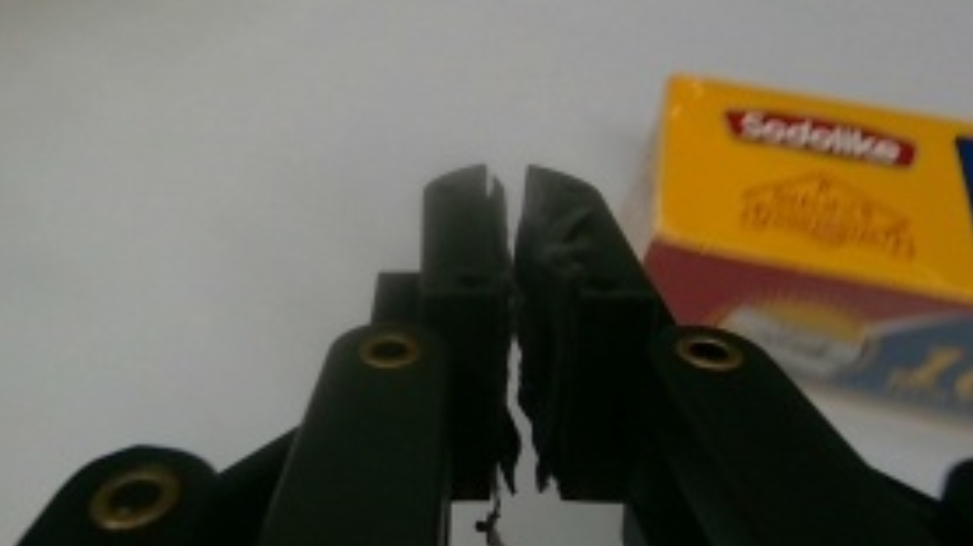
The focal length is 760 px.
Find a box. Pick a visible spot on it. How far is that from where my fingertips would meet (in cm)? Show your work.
Where the fingertips would meet: pixel (489, 243), depth: about 11.2 cm
Box: pixel (932, 253), depth: about 15.5 cm
Forward = object depth - fingertip depth = 15.5 - 11.2 = 4.3 cm
Right of the fingertips: about 9.4 cm
Down from the fingertips: about 0.5 cm
Straight-line distance = sqrt(forward^2 + right^2 + down^2) = sqrt(4.3^2 + 9.4^2 + 0.5^2) = 10.3 cm
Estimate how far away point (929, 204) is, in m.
0.16
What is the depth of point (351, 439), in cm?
6.3
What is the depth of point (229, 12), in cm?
28.4
